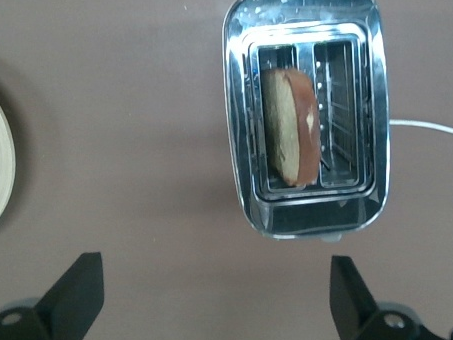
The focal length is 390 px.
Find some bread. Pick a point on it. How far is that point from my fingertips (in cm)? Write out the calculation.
Where the fingertips would meet: pixel (220, 264), depth ≈ 16.4 cm
Bread: pixel (291, 117), depth ≈ 33.5 cm
Ahead = object depth − fingertip depth = 33.5 − 16.4 = 17.1 cm
Right of the fingertips ≈ 5.0 cm
Down from the fingertips ≈ -6.5 cm
Total distance = √(ahead² + right² + down²) = √(17.1² + 5.0² + (-6.5)²) = 19.0 cm
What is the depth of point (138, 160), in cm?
56.1
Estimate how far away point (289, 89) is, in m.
0.335
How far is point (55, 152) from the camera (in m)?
0.559
